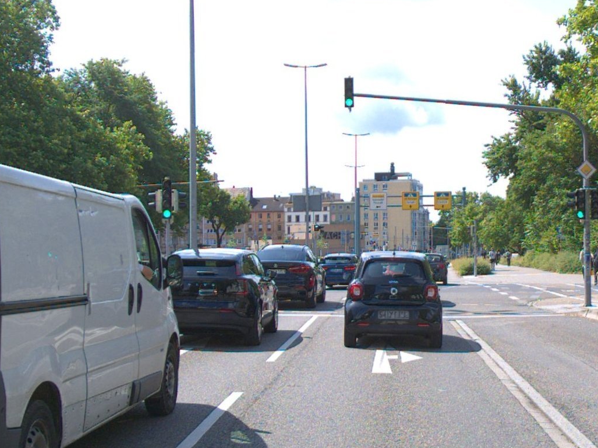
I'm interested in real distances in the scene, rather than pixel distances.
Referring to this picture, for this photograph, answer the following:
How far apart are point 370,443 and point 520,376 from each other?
452cm

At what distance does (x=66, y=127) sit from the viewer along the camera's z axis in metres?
52.8

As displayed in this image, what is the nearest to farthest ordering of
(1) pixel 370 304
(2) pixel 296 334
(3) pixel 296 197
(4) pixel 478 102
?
(1) pixel 370 304
(2) pixel 296 334
(4) pixel 478 102
(3) pixel 296 197

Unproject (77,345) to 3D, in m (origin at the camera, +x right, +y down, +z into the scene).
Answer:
(-1.40, 0.74, 6.15)

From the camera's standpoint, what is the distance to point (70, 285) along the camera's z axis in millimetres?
5973

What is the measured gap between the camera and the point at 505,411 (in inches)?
343

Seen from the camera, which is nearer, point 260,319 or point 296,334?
point 260,319

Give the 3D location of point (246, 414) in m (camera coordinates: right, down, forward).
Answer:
(-0.48, 1.64, 8.54)

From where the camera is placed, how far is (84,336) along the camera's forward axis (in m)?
6.22

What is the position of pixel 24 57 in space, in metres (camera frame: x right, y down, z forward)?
(-14.85, -8.63, 53.46)

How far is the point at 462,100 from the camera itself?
88.5ft

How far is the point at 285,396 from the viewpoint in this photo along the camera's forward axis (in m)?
9.81

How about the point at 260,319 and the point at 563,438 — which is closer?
the point at 563,438

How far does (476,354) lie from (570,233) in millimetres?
52948

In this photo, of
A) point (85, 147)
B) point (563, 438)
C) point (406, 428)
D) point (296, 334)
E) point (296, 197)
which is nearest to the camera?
point (563, 438)

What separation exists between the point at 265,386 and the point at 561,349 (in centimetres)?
556

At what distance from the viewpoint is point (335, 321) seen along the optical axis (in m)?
20.3

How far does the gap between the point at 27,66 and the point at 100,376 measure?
4962 cm

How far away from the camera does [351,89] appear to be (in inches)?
1064

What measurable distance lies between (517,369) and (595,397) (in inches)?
100

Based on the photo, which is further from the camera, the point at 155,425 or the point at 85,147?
the point at 85,147

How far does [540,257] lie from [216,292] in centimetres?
6154

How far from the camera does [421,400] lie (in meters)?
9.28
